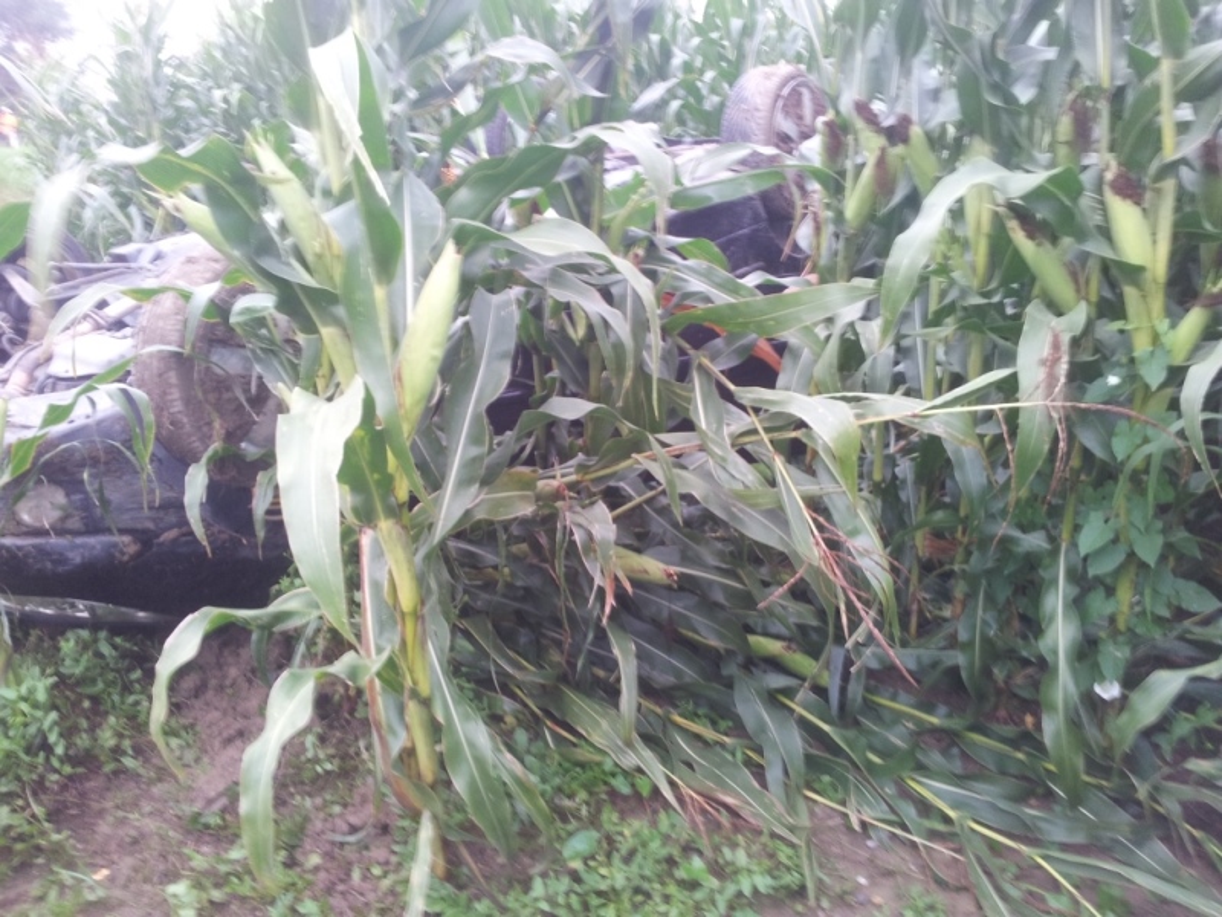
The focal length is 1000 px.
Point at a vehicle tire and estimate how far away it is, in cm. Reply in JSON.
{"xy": [199, 372], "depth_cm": 244.0}
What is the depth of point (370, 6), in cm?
186.6
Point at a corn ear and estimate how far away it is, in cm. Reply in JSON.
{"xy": [428, 336], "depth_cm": 159.7}
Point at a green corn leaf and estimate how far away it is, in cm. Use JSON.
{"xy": [316, 489], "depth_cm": 138.1}
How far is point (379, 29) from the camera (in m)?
1.88
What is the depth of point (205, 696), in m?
2.55
